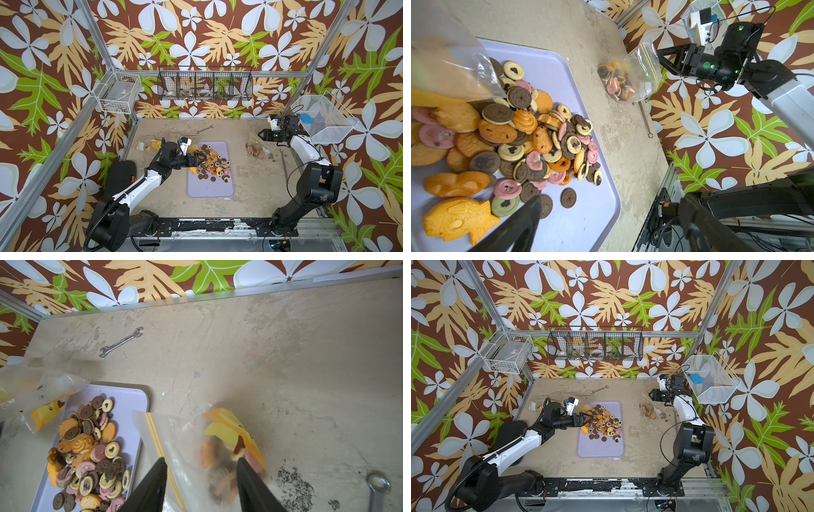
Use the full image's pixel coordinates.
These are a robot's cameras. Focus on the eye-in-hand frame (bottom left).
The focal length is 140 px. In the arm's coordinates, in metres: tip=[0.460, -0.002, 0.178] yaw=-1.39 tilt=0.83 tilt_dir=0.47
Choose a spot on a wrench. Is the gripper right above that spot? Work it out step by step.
Wrench: pixel (121, 342)
Where the gripper would land: (229, 448)
Gap right in the picture ≈ -0.288 m
Gap up in the picture ≈ 0.253 m
Picture right, in the arm's axes = (cos(yaw), sin(yaw)) = (cos(-1.39), sin(-1.39)) = (0.180, -0.984)
Picture up, in the arm's axes = (-sin(yaw), cos(yaw)) = (0.984, 0.180)
Move = gap right * picture right + gap up * picture up = -0.288 * (0.180, -0.984) + 0.253 * (0.984, 0.180) = (0.197, 0.329) m
Target = tip + move = (0.460, -0.002) + (0.197, 0.329) = (0.657, 0.327) m
Distance to move = sqrt(0.197^2 + 0.329^2) = 0.383 m
Lined up (within 0.02 m)? 0.383 >= 0.02, so no
